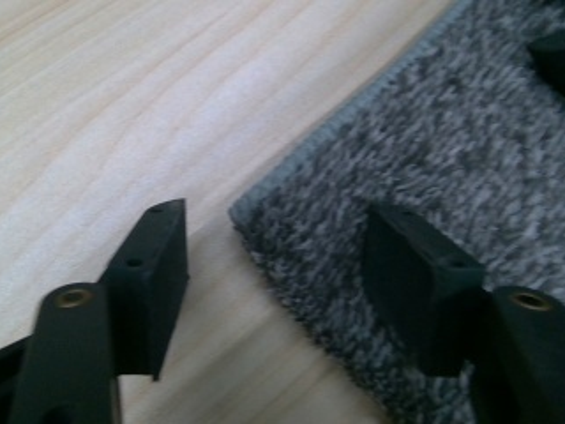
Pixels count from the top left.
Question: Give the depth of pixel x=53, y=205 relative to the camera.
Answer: 0.109 metres

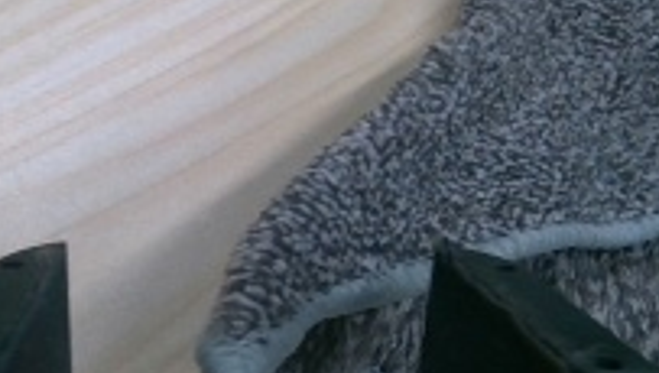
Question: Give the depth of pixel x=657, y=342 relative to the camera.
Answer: 0.155 metres

